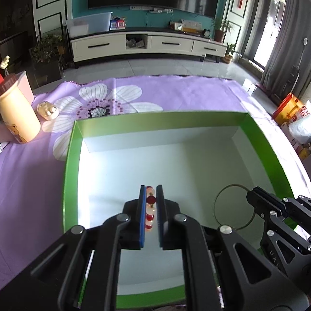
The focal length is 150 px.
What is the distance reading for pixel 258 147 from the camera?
0.669 feet

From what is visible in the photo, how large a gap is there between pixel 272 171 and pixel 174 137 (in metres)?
0.176

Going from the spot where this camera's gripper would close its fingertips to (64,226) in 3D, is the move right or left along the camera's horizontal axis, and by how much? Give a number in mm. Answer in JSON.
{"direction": "left", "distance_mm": 73}

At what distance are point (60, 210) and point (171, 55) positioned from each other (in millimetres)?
2008

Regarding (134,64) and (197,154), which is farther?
(134,64)

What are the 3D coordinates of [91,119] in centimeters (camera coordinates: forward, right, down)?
(17.0, -8.1, -4.5)

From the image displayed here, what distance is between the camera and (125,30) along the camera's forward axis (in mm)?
1170

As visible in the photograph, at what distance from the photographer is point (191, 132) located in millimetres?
232

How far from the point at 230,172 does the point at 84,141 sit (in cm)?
24.1

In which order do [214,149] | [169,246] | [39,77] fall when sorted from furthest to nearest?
[39,77] → [214,149] → [169,246]

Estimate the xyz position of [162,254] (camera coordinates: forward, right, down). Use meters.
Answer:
(0.155, 0.010, 0.125)

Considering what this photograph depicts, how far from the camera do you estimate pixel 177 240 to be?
63 millimetres

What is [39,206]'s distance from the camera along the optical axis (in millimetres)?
162

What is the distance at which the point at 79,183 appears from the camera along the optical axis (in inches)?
6.23

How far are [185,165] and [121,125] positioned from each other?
0.383 ft

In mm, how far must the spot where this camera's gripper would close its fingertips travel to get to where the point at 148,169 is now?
90

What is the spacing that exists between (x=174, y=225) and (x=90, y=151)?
0.193 m

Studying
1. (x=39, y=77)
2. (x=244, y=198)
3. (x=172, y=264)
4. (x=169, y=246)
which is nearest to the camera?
(x=169, y=246)

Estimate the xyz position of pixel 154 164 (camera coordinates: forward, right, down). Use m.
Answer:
(0.226, -0.001, 0.014)

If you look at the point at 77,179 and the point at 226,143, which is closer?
the point at 77,179

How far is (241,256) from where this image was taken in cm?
4.7

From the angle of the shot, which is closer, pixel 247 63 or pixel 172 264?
pixel 172 264

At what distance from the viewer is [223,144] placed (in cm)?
26.3

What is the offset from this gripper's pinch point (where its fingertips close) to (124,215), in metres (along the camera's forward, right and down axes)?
(-0.057, -0.012, 0.001)

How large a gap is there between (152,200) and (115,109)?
0.757 ft

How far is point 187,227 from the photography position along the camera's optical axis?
0.211 ft

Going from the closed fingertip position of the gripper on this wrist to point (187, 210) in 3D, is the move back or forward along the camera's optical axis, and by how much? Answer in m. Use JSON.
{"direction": "forward", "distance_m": 0.060}
